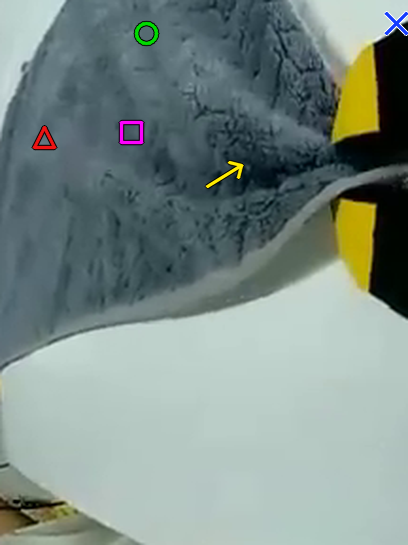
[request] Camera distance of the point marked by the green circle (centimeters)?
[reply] 19.0
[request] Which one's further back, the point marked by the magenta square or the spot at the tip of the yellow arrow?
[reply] point marked by the magenta square
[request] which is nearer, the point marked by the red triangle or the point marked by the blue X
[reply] point marked by the blue X
